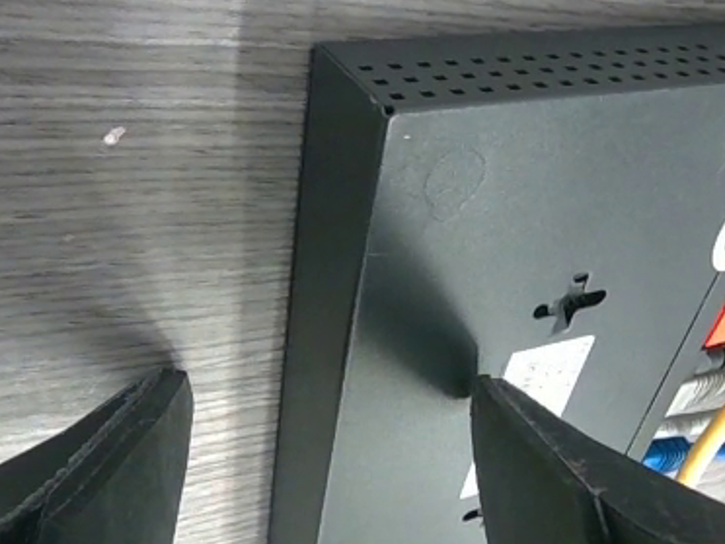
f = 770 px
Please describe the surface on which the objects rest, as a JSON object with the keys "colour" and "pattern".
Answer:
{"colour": "grey", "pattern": "wood grain"}
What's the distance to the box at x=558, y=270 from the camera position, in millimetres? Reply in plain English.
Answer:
Maybe 141 mm.
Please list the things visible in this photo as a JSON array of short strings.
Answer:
["dark metal casing with ventilation holes", "white labels", "coloured cables", "two black gripper fingers", "grey wood-grain surface"]
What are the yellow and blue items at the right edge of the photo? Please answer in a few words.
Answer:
They appear to be cables.
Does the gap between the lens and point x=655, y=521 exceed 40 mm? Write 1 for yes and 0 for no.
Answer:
1
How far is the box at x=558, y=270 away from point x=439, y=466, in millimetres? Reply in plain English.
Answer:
It comes to 52 mm.
